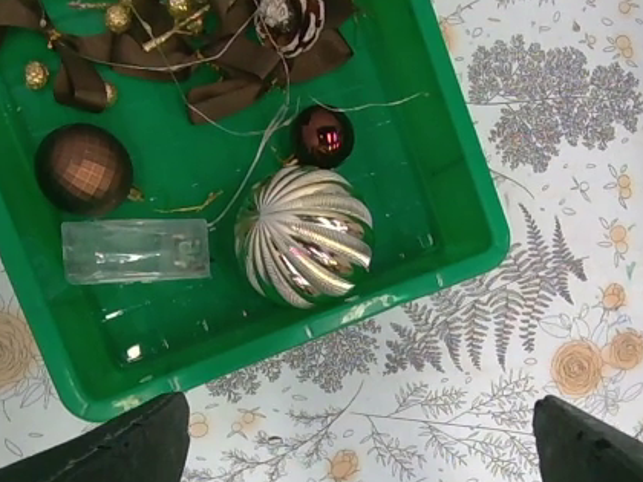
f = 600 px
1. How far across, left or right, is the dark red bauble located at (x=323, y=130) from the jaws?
left 2.3 centimetres
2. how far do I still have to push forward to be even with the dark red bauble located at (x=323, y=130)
roughly 21.8 centimetres
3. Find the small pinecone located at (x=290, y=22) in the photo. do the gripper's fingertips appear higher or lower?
lower
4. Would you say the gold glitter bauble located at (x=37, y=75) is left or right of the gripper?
left
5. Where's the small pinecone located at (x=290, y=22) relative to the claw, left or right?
left
